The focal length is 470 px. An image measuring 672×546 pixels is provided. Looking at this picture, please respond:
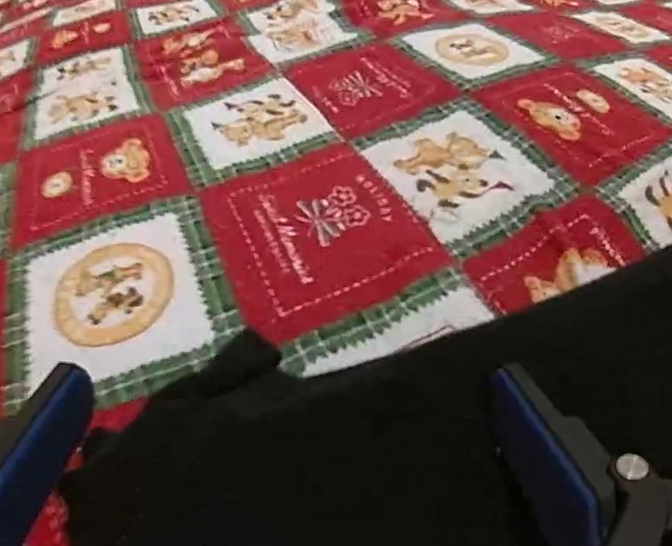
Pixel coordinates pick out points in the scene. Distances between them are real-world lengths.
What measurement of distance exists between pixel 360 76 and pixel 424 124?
69mm

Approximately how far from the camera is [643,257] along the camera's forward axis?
0.172 meters

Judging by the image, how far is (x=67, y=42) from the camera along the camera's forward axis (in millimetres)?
359

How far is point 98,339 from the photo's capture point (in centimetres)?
15.7

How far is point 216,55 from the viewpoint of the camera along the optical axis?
0.321 m

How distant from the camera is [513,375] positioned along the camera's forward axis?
0.338 feet

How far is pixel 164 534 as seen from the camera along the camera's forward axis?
4.16 inches

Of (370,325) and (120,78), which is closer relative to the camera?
(370,325)

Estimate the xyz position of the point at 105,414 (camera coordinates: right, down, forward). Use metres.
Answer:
(-0.075, 0.049, 0.138)

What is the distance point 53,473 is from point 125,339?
8.1cm

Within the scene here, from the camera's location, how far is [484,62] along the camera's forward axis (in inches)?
11.05

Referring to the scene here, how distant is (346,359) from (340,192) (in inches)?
3.42

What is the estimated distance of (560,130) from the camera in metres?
0.227

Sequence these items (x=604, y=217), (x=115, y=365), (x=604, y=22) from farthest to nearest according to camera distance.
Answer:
(x=604, y=22) > (x=604, y=217) > (x=115, y=365)

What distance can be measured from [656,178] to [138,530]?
260mm

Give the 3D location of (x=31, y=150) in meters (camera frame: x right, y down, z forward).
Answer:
(-0.189, -0.074, 0.241)

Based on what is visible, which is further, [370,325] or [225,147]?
[225,147]
